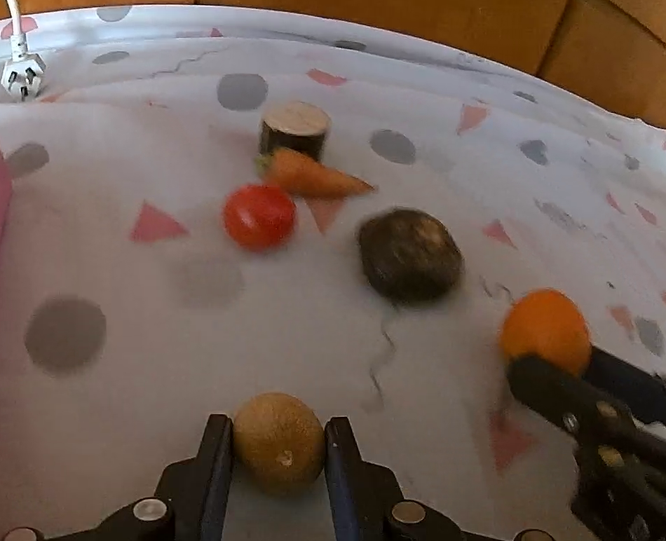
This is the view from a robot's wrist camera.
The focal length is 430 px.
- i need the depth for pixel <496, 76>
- 41.9 centimeters.
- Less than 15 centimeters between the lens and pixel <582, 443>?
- Yes.
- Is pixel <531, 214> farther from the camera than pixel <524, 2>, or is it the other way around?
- Pixel <524, 2>.
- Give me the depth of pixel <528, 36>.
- 40.9 centimeters.
